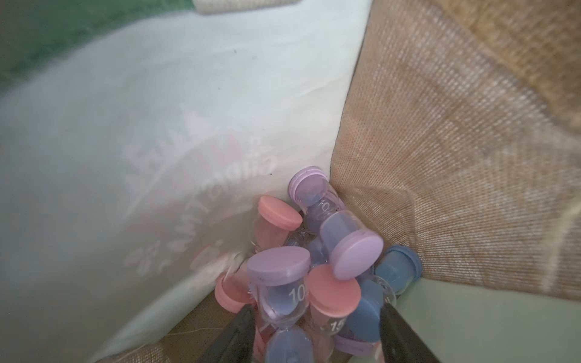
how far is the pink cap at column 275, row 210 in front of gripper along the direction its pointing about 7.9 centimetres
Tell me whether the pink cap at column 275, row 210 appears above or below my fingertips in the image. above
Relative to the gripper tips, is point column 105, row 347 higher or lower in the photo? lower
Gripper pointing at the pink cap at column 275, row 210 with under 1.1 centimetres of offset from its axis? nope
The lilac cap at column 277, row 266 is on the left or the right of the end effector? left
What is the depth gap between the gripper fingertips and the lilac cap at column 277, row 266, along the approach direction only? about 3.5 centimetres
